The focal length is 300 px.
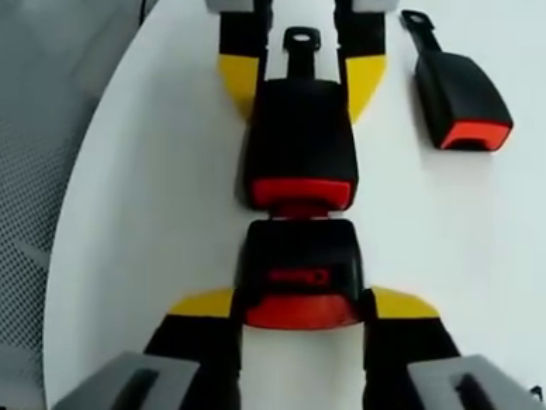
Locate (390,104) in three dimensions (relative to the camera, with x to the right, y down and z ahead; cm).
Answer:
(7.4, -6.2, 17.0)

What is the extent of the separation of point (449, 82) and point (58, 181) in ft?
0.928

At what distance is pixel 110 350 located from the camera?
0.409 feet

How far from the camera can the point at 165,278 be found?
0.139 m

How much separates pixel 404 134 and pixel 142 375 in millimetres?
171

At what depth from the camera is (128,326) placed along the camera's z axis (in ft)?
0.426

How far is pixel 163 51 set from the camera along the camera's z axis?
0.675 ft

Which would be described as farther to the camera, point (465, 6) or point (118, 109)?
point (465, 6)

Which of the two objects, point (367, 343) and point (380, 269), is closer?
point (367, 343)

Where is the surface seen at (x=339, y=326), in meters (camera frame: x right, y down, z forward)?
(0.025, 0.048, 0.107)

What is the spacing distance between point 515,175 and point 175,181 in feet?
0.685

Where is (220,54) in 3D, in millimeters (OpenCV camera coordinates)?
(-27, -72, 130)

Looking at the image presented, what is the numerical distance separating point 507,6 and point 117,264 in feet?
1.565

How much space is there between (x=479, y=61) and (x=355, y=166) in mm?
177

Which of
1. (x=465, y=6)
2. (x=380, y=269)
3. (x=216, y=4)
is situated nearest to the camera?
(x=216, y=4)

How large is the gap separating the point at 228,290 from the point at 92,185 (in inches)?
4.68

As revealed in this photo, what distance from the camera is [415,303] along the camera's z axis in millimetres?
91

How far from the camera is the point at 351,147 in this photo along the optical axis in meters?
0.131

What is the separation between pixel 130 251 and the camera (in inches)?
5.70

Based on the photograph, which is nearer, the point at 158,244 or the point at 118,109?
the point at 158,244

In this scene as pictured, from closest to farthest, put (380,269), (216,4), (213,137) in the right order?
(216,4) → (380,269) → (213,137)

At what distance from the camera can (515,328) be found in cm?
11.1

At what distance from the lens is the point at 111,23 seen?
0.225 metres
